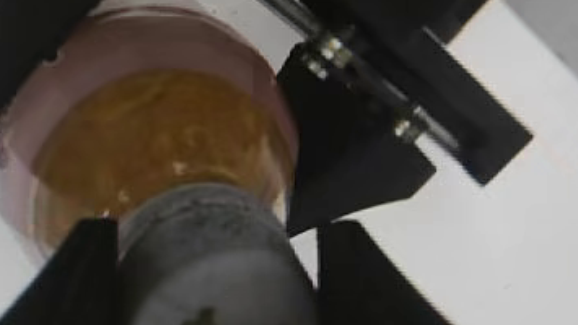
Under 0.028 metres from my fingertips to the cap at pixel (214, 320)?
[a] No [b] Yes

[b] Yes

